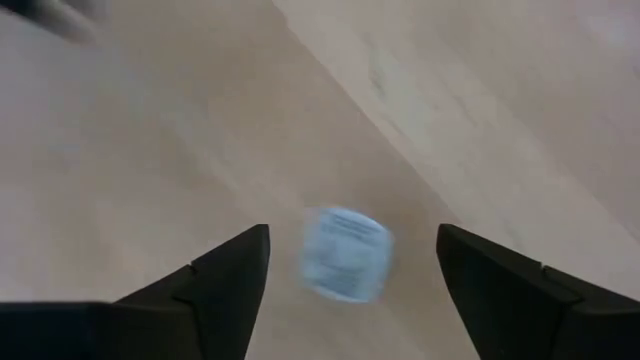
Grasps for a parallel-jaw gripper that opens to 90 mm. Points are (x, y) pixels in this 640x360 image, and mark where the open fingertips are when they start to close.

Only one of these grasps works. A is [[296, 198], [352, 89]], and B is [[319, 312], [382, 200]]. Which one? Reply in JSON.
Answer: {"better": "B", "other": "misses"}

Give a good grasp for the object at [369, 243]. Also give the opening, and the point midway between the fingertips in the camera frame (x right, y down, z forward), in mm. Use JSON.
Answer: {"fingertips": [[300, 212], [403, 302]], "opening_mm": 60, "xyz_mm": [12, 33, 144]}

